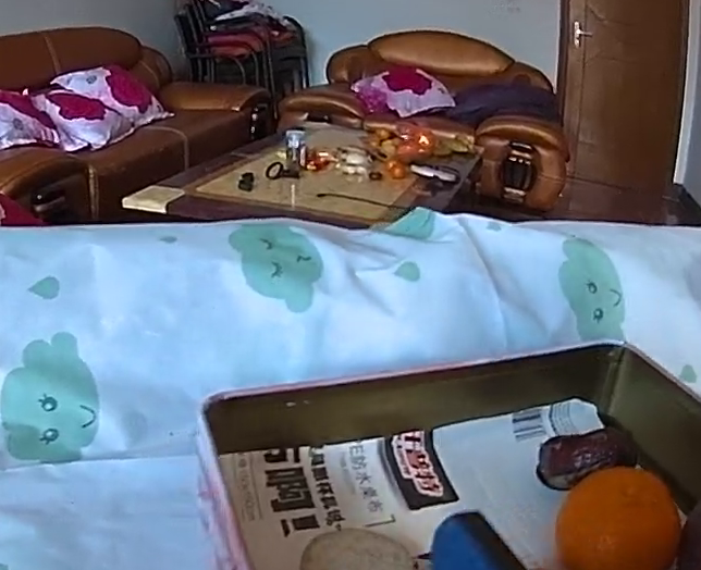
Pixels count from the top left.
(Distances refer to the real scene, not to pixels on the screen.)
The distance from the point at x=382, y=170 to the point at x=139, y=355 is one hundred eighty-four centimetres.
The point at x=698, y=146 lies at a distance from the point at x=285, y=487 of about four hundred forty-seven centimetres.
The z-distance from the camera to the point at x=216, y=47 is three hundred eighty-nine centimetres.
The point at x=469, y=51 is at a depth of three hundred eighty-one centimetres.
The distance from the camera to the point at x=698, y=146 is three hundred ninety centimetres.
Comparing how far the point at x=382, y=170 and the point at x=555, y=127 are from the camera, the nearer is the point at x=382, y=170.
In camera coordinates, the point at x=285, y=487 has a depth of twenty-four centimetres.
